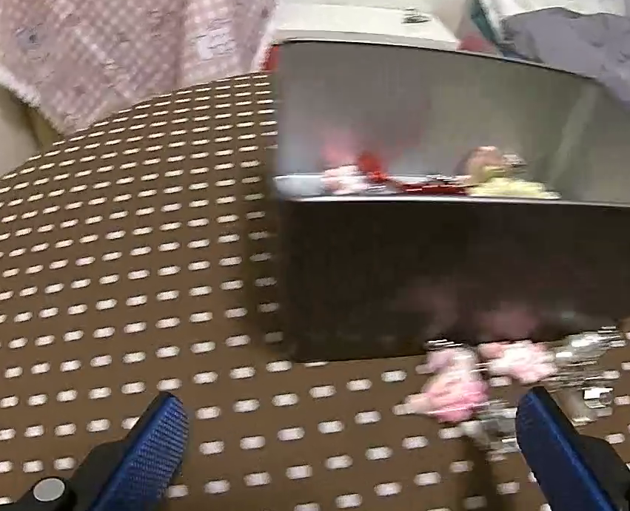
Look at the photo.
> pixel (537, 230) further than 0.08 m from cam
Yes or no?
yes
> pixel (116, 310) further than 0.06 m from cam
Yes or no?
yes
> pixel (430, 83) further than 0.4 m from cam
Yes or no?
no
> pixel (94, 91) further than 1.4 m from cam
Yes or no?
no
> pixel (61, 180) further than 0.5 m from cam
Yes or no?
no
